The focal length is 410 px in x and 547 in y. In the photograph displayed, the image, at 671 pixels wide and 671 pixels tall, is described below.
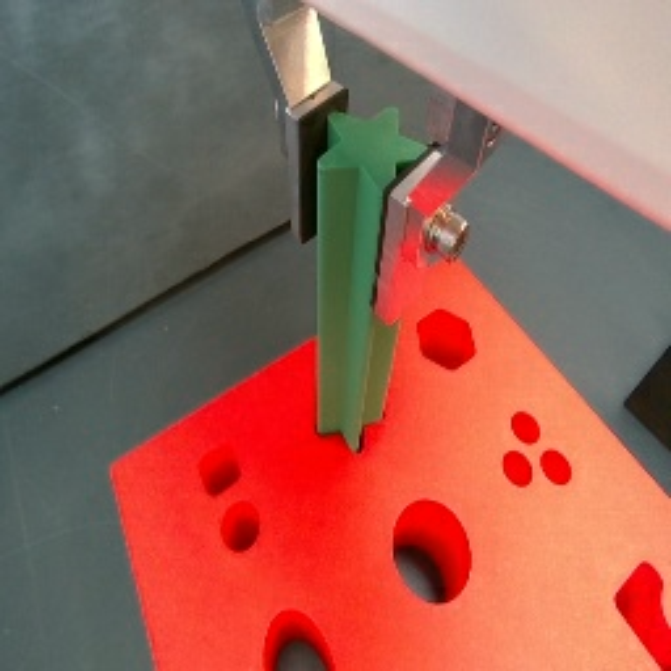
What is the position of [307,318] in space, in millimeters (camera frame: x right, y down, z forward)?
(-15, -12, 318)

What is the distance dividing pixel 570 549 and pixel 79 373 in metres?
0.312

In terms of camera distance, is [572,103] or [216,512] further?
[216,512]

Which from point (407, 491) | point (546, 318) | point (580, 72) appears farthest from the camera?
point (546, 318)

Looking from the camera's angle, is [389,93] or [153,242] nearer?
[153,242]

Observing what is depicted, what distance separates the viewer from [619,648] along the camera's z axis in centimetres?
16.6

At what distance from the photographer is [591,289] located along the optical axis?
0.334 metres

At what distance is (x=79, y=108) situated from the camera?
29.1cm

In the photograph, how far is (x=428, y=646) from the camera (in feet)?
0.546

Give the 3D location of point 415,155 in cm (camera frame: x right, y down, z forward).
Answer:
(2.7, -4.2, 12.5)

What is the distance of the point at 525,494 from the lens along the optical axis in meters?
0.198

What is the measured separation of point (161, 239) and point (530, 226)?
0.321m

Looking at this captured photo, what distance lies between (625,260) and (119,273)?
41.8 centimetres

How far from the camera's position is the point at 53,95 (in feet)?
0.932

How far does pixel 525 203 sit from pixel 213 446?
33.5 cm

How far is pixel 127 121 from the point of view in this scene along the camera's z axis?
11.99 inches

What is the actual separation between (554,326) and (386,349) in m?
0.207

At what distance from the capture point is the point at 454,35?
0.073 m

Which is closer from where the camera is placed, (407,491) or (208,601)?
(208,601)

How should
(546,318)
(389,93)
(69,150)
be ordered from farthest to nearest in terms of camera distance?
(389,93) > (546,318) > (69,150)

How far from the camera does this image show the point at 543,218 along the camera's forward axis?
378mm

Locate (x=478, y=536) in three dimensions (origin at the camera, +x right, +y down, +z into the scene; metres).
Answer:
(0.069, 0.068, 0.188)

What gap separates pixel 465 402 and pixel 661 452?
0.492 feet
